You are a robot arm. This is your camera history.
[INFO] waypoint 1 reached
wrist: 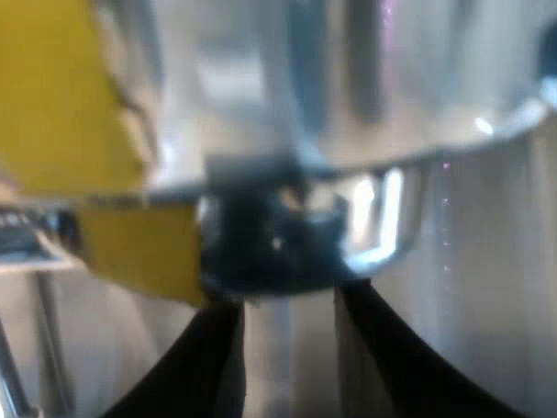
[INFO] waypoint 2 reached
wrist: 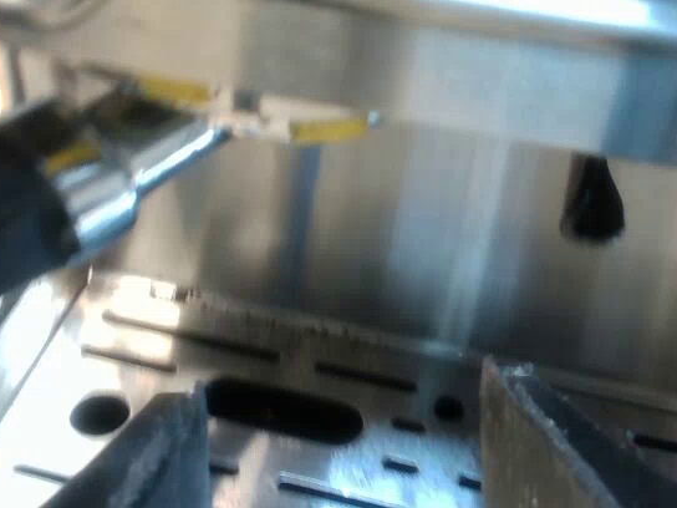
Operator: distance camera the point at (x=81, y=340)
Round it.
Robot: 0.27 m.
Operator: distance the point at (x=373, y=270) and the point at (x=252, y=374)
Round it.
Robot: 0.06 m.
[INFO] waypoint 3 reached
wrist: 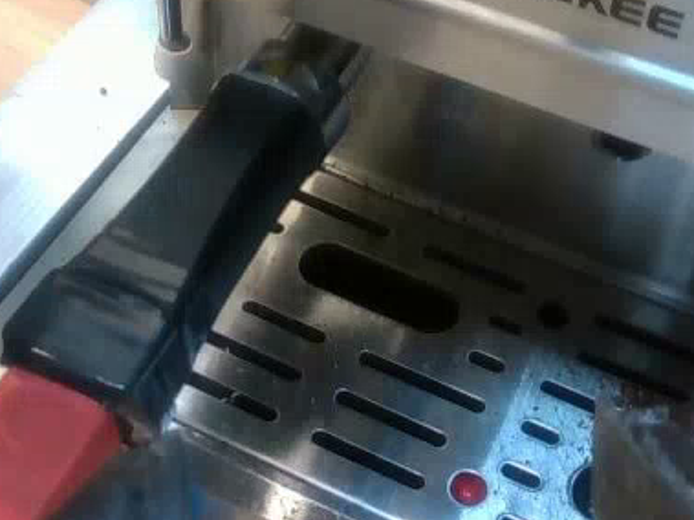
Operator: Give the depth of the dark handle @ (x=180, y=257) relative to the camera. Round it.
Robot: 0.26 m.
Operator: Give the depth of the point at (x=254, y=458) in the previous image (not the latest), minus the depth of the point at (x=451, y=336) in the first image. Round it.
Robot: 0.06 m.
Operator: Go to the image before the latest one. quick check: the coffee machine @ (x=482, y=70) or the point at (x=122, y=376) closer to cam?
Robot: The coffee machine @ (x=482, y=70).
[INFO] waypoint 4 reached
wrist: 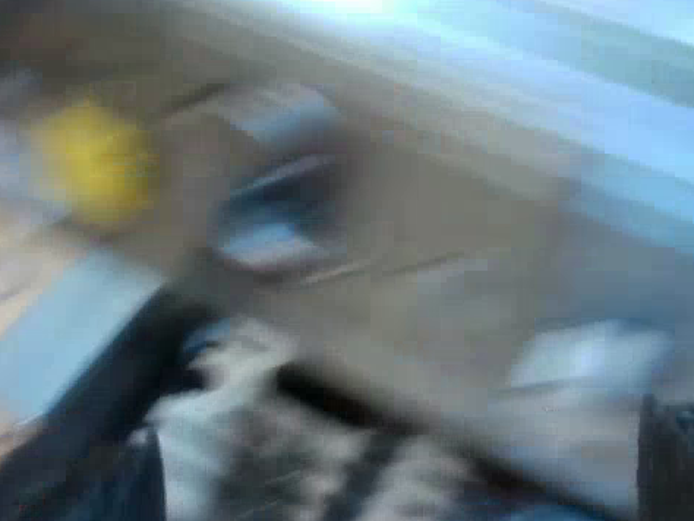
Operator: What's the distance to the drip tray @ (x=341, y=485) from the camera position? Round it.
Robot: 0.39 m.
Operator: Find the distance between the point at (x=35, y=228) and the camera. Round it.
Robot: 0.57 m.
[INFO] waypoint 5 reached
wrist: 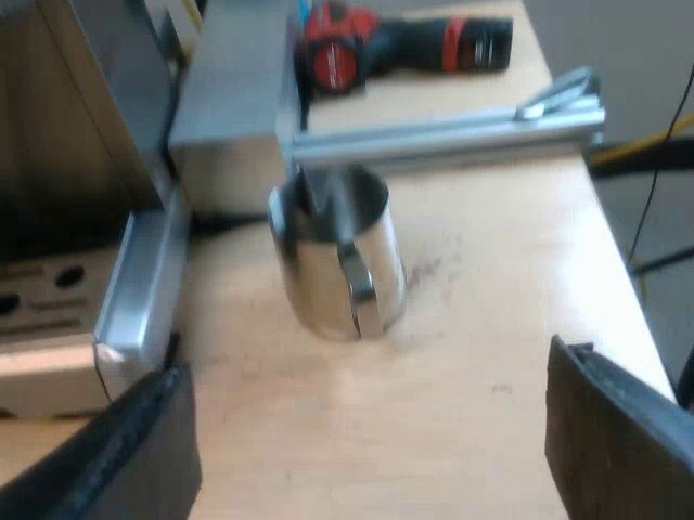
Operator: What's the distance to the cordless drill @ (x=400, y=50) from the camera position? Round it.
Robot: 0.62 m.
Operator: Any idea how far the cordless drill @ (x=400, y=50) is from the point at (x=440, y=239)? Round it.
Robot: 0.23 m.
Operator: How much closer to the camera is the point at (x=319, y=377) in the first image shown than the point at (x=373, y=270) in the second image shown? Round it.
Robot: 0.08 m.
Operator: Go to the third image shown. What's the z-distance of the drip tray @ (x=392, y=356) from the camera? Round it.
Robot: 0.35 m.
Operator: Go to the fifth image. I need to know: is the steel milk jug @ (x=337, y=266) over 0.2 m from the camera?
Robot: Yes.
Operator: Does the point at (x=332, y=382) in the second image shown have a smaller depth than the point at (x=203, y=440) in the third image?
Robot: Yes.
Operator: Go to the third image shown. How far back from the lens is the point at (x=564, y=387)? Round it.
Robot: 0.34 m.
